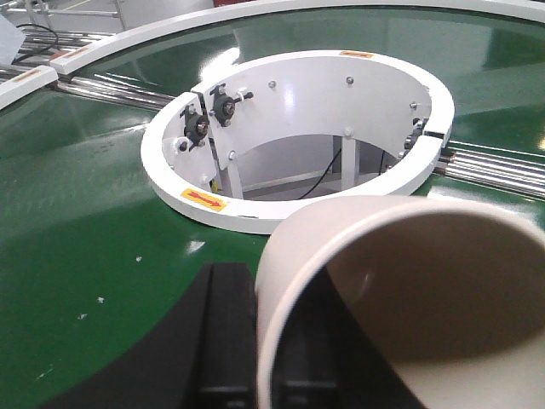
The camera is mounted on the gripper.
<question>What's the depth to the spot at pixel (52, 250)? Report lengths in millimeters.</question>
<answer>I'd estimate 654 millimeters.</answer>
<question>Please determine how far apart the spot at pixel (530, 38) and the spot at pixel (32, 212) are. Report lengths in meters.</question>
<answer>Roughly 1.198 meters in a straight line.</answer>
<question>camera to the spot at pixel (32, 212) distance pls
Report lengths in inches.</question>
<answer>Approximately 29.0 inches.</answer>
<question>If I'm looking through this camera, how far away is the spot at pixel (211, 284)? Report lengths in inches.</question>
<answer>I'd estimate 4.2 inches.</answer>
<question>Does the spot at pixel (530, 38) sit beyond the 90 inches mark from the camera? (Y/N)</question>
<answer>N</answer>
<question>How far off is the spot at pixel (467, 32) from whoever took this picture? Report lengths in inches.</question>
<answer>About 45.3 inches.</answer>
